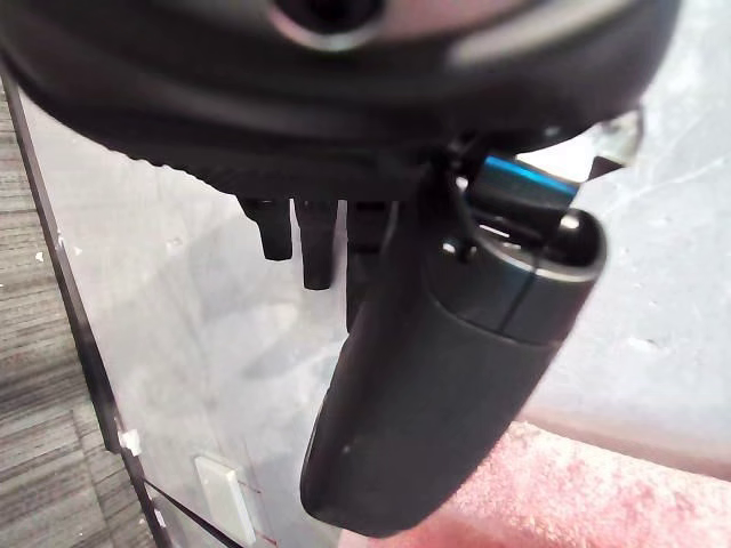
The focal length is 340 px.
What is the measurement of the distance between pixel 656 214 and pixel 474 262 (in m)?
0.111

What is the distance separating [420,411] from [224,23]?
2.47 inches

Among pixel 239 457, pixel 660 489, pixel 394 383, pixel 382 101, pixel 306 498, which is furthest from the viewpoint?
pixel 239 457

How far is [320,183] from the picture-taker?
2.42 inches

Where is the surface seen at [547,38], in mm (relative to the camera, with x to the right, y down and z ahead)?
(20, -27, 37)

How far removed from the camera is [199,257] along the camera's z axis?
309mm

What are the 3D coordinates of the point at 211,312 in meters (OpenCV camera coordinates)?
(-0.143, 0.024, 0.322)

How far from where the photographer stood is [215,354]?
1.103 feet

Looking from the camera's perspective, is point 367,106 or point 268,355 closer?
point 367,106

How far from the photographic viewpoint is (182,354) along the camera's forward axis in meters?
0.380

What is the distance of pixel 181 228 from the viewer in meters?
0.316

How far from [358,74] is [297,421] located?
0.278m

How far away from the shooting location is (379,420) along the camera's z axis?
6.7 centimetres

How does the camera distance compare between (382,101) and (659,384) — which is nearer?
(382,101)

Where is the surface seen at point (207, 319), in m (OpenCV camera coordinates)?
(-0.151, 0.031, 0.329)

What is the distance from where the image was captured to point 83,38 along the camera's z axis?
1.55 inches

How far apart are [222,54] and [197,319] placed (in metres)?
0.343

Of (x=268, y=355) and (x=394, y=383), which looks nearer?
(x=394, y=383)

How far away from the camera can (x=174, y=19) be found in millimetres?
37

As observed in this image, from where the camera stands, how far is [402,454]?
0.069 m

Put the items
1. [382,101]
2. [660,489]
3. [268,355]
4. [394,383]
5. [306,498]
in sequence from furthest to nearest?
[268,355]
[660,489]
[306,498]
[394,383]
[382,101]

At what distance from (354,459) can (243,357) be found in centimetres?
25.7
